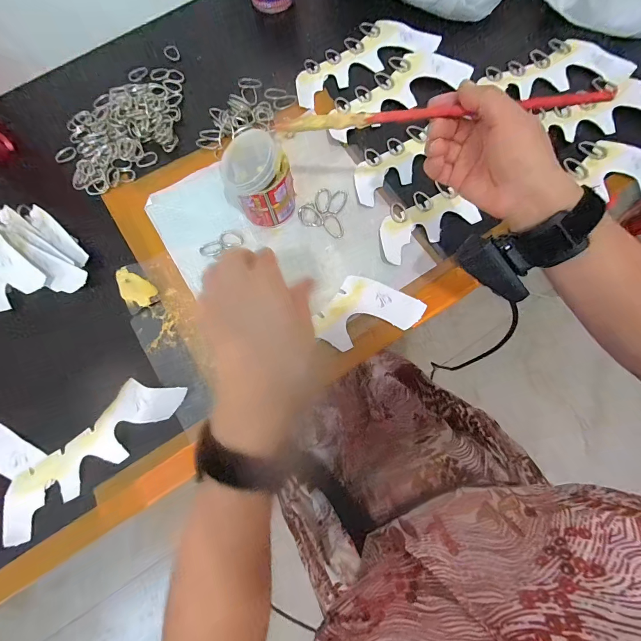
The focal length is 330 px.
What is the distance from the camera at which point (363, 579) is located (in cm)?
23.4

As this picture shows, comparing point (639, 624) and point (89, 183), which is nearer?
point (639, 624)

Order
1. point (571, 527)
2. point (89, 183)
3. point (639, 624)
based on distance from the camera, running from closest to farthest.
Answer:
point (639, 624) → point (571, 527) → point (89, 183)

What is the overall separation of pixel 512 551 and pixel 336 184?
38.8cm

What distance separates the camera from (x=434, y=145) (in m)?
0.268

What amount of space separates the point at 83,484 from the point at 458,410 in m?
0.457

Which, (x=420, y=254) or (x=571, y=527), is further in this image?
(x=420, y=254)

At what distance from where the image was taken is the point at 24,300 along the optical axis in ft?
1.242

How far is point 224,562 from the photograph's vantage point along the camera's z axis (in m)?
0.203

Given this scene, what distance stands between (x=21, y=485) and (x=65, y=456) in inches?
1.89

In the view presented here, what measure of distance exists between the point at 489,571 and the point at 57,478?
397 mm

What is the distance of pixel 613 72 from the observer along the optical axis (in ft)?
1.451

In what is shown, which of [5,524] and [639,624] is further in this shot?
[5,524]

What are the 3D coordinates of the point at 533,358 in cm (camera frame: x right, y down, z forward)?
(71.2, 12.7, 109.0)

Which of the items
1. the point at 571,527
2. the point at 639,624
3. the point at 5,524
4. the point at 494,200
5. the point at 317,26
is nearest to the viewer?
the point at 639,624

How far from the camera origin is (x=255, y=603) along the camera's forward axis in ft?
0.729

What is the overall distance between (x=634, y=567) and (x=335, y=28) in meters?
0.804

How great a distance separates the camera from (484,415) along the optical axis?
50.1 centimetres

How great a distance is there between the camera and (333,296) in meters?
0.379

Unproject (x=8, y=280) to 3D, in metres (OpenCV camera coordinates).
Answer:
(-0.352, -0.045, 0.368)

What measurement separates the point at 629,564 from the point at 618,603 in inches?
0.84

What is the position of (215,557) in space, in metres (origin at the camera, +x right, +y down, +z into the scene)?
(-0.064, 0.144, 0.199)

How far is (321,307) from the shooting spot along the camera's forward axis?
14.73 inches
